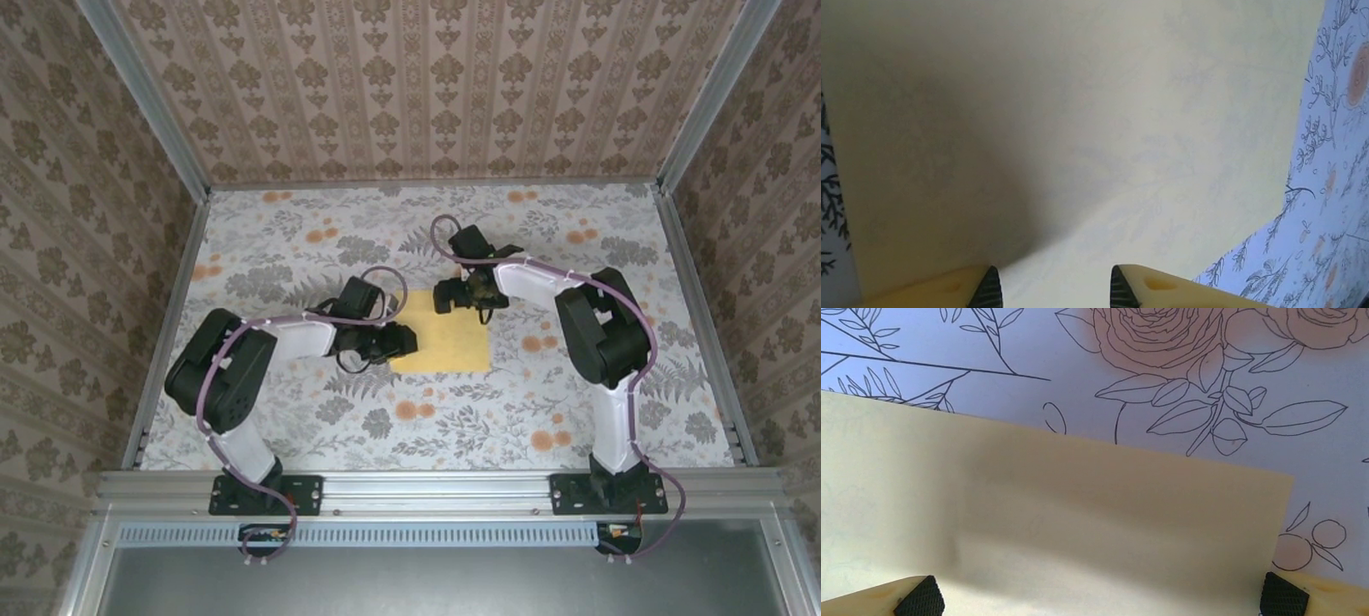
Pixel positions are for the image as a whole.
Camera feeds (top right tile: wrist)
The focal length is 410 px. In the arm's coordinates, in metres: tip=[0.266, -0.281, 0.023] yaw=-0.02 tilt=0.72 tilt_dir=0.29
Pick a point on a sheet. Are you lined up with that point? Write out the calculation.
Sheet: pixel (1053, 72)
Spot straight below the gripper: (1030, 265)
Error right in the picture: about 0.007 m
Error up in the picture: about 0.047 m
Picture right, in the arm's axes = (cos(yaw), sin(yaw)) = (cos(-0.02), sin(-0.02)) = (1.000, -0.020)
Picture up, in the arm's axes = (-sin(yaw), cos(yaw)) = (0.020, 1.000)
Move = error right * picture right + error up * picture up = 0.007 * (1.000, -0.020) + 0.047 * (0.020, 1.000) = (0.008, 0.047) m
New position = tip + move = (0.266, -0.281) + (0.008, 0.047) = (0.274, -0.234) m
Length of the move = sqrt(0.008^2 + 0.047^2) = 0.048 m
Lined up (within 0.02 m)? 0.048 >= 0.02, so no
